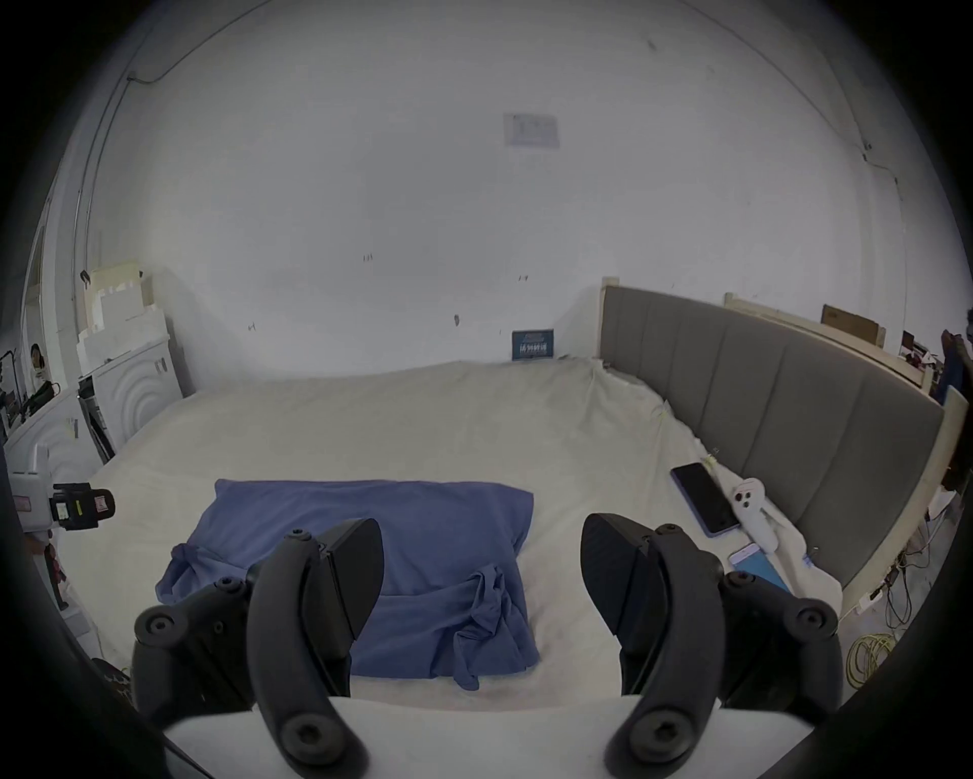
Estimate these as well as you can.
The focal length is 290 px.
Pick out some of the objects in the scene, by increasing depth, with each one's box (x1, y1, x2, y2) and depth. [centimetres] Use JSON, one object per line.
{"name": "blue folded cloth", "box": [156, 480, 538, 690], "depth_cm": 28.4}
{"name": "black smartphone", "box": [670, 463, 739, 537], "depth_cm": 35.8}
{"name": "dark blue sign", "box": [512, 330, 553, 361], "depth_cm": 118.5}

